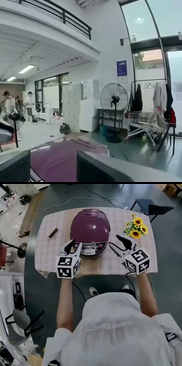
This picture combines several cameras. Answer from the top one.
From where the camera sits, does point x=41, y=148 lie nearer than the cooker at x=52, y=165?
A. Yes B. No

B

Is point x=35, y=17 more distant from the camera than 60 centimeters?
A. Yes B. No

A

